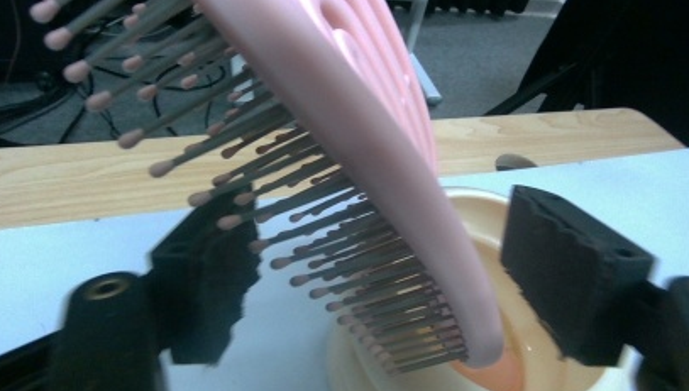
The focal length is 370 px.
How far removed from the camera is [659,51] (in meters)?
0.97

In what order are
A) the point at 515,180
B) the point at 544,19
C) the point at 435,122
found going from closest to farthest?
the point at 515,180
the point at 435,122
the point at 544,19

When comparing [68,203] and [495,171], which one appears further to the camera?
[495,171]

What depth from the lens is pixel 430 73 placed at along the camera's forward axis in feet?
5.46

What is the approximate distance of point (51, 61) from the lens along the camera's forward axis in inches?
45.78

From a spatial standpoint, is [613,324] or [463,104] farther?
[463,104]

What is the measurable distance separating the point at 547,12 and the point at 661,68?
1.68m

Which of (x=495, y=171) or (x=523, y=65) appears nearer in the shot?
(x=495, y=171)

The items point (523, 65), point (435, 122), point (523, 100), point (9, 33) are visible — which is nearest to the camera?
point (435, 122)

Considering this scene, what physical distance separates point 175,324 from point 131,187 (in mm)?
243

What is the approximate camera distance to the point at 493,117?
0.41 metres

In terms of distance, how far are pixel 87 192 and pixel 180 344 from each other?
0.25m

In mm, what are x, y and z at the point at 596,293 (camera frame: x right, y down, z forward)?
(47, 18, 68)

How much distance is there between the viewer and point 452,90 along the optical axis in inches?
63.02

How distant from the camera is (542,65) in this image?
1275 mm

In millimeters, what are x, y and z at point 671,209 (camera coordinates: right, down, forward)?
(288, 12, 319)

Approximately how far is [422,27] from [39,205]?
6.661 ft

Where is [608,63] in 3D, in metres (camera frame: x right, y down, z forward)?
(0.821, -0.411, 1.128)

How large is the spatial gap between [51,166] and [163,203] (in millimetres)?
93

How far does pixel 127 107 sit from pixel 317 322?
4.239 feet

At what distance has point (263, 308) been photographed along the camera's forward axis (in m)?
0.21

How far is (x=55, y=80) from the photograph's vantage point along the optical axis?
1210 millimetres

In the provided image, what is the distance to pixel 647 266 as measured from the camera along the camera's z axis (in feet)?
0.21
